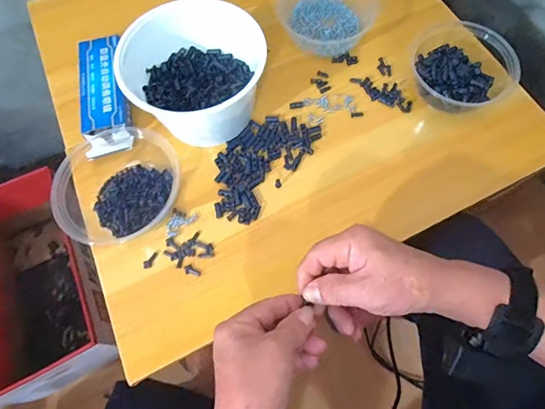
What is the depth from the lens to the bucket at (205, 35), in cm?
50.9
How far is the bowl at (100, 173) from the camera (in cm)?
48.1
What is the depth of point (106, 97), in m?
0.535
